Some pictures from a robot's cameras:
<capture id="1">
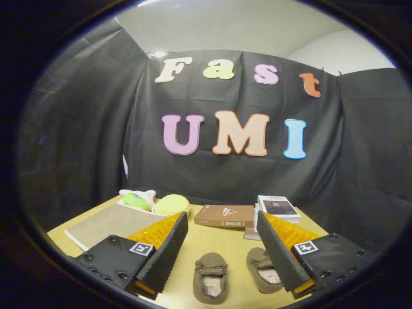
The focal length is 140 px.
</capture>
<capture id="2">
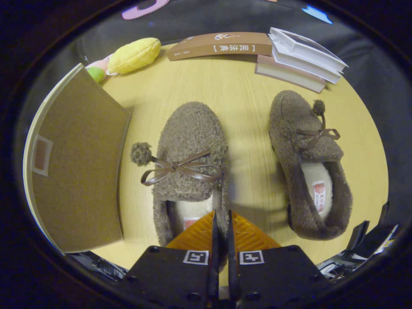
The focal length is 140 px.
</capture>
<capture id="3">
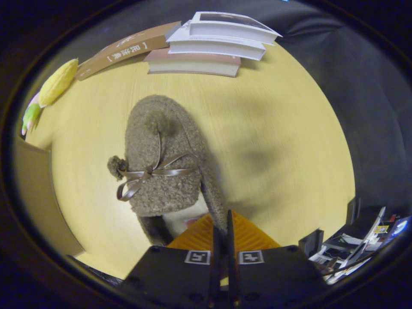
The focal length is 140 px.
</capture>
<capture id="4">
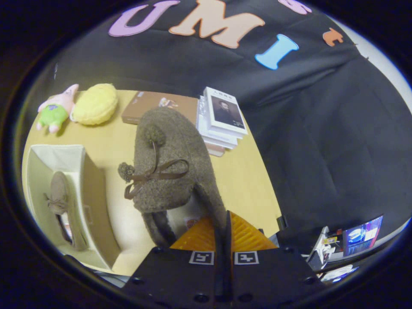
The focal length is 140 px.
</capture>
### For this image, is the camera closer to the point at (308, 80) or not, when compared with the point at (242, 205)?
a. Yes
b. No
b.

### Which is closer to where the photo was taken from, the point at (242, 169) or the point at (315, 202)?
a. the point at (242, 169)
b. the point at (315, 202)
a.

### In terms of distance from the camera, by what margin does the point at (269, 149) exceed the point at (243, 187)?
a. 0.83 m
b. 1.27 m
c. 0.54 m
c.

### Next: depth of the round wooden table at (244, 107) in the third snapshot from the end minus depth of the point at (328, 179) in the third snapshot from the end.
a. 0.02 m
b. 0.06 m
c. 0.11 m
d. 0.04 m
c.

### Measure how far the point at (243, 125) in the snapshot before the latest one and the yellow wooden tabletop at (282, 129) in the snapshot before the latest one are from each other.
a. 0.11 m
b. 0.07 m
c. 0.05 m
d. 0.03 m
b.

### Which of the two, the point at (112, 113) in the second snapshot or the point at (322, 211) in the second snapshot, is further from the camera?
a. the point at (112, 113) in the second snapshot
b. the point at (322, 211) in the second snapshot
a.

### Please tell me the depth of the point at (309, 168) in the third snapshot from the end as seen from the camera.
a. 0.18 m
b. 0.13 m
b.

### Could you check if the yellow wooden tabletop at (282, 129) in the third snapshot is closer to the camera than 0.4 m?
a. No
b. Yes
b.

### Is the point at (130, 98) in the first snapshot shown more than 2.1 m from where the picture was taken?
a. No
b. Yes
a.

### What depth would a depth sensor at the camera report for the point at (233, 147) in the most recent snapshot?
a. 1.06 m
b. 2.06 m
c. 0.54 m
c.

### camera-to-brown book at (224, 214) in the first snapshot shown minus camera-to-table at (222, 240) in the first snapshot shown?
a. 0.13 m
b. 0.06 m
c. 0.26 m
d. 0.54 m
a.

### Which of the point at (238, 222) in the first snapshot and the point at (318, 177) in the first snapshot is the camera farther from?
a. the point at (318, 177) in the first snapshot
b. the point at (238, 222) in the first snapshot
a.

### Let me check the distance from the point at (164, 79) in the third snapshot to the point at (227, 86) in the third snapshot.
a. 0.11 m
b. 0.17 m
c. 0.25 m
a.

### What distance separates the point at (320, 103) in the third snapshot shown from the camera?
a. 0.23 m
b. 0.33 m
a.

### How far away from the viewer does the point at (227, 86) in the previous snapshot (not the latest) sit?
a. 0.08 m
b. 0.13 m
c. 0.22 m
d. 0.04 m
c.

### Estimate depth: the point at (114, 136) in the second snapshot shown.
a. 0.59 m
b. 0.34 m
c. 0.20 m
c.

